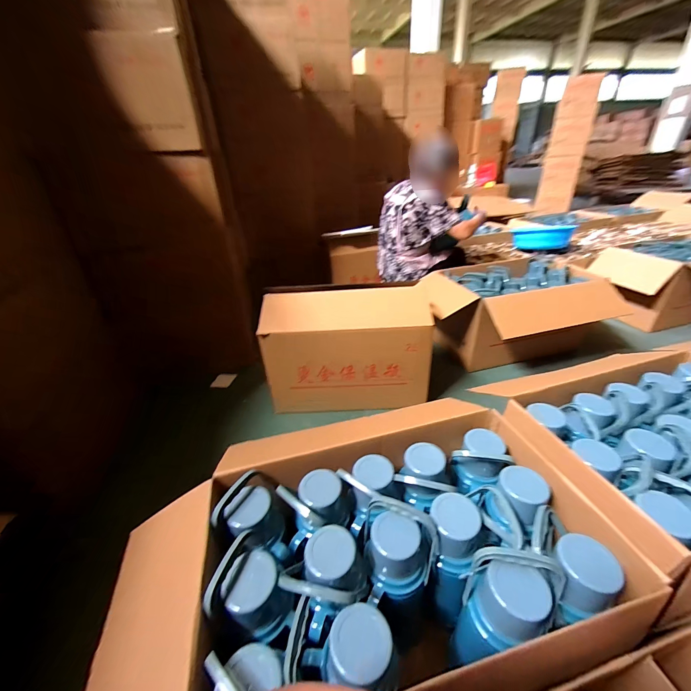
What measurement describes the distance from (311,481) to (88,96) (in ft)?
4.953

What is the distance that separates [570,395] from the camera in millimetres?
871

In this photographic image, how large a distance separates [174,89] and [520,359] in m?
1.838

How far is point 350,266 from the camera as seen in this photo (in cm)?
214.2

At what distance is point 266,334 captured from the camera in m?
1.213

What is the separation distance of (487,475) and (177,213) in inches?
64.21

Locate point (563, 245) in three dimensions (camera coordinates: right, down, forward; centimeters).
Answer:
(135.5, -62.3, 197.5)

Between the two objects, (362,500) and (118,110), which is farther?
(118,110)

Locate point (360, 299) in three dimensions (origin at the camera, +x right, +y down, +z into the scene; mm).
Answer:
(70, -209, 1440)

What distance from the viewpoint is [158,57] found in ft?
3.752

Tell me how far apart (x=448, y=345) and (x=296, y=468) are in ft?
3.869

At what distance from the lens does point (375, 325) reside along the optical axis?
144.7 centimetres

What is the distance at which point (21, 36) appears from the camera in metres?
1.008

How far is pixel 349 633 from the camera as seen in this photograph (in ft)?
1.512

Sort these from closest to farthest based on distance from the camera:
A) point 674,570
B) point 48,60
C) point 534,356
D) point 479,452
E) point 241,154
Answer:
point 674,570 < point 479,452 < point 48,60 < point 534,356 < point 241,154

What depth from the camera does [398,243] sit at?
5.509 ft

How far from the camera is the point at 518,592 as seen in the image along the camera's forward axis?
1.635 ft

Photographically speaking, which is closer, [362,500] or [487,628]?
[487,628]

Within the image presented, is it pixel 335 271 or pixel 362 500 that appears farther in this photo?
pixel 335 271

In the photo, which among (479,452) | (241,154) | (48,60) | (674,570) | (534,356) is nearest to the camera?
(674,570)

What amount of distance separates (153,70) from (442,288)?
1.387 meters

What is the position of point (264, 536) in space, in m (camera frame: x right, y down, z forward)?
(-0.162, 0.383, 0.635)

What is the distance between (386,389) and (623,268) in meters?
1.539
